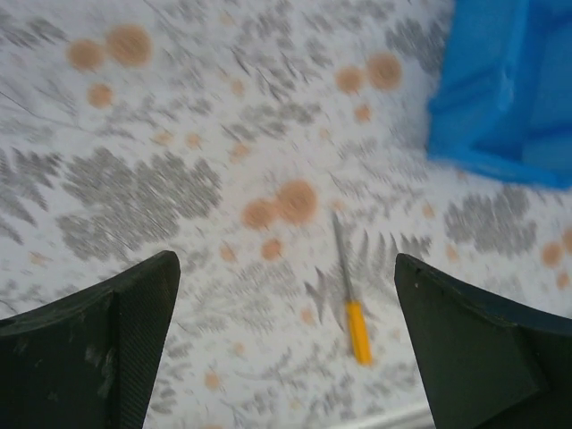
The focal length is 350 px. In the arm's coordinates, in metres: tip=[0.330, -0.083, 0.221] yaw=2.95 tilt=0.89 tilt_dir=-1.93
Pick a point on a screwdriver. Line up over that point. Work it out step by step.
Screwdriver: pixel (351, 300)
Spot straight below the gripper: (245, 235)
Gap right in the image: about 0.114 m
Gap up in the image: about -0.072 m
Image right, in the arm's axes = (cos(yaw), sin(yaw)) = (cos(2.95), sin(2.95)) = (-0.982, 0.190)
Image up, in the arm's axes = (-sin(yaw), cos(yaw)) = (-0.190, -0.982)
Move = gap right * image right + gap up * image up = 0.114 * (-0.982, 0.190) + (-0.072) * (-0.190, -0.982) = (-0.098, 0.092) m
Goal = tip + move = (0.330, -0.083) + (-0.098, 0.092) = (0.232, 0.009) m
Distance to move = sqrt((-0.098)^2 + 0.092^2) = 0.134 m
Lined up before moving (within 0.02 m)? 0.134 >= 0.02, so no
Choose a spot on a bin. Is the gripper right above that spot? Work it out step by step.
Bin: pixel (510, 90)
Spot straight below the gripper: (245, 235)
Gap right in the image: about 0.207 m
Gap up in the image: about 0.121 m
Image right, in the arm's axes = (cos(yaw), sin(yaw)) = (cos(2.95), sin(2.95)) = (-0.982, 0.190)
Image up, in the arm's axes = (-sin(yaw), cos(yaw)) = (-0.190, -0.982)
Move = gap right * image right + gap up * image up = 0.207 * (-0.982, 0.190) + 0.121 * (-0.190, -0.982) = (-0.226, -0.079) m
Goal = tip + move = (0.330, -0.083) + (-0.226, -0.079) = (0.104, -0.162) m
Distance to move = sqrt((-0.226)^2 + (-0.079)^2) = 0.239 m
Lined up (within 0.02 m)? 0.239 >= 0.02, so no
